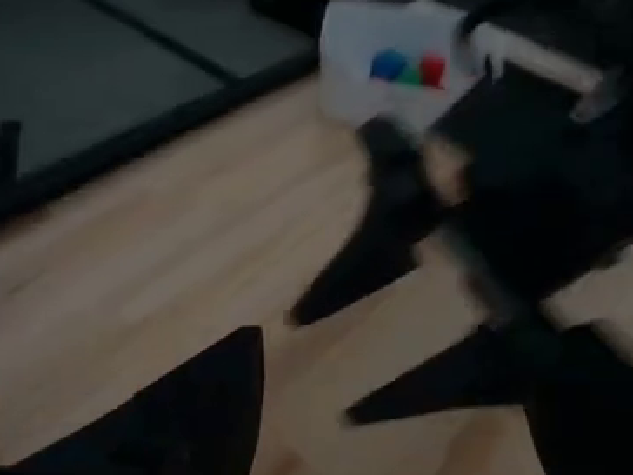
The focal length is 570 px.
the surface at <23, 91> distance from viewpoint: 206 cm
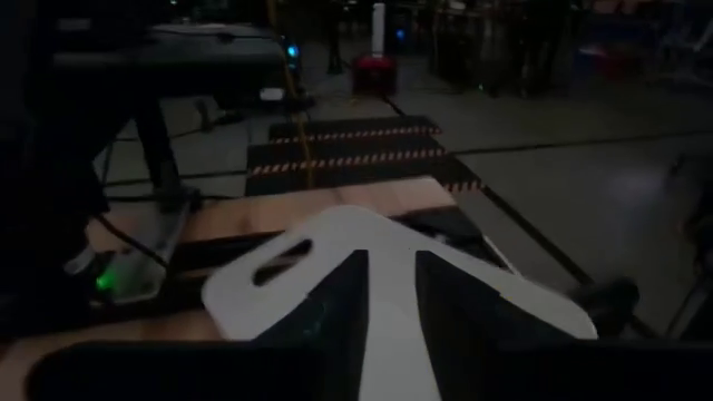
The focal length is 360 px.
the surface at <573, 80> distance from viewpoint: 434 cm
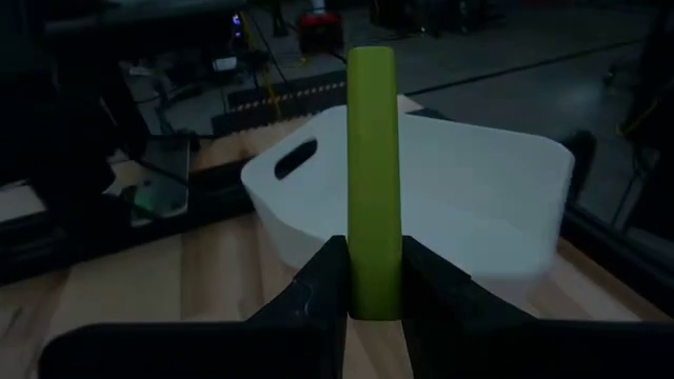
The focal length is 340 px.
the surface at <206, 71> distance from viewpoint: 305 cm
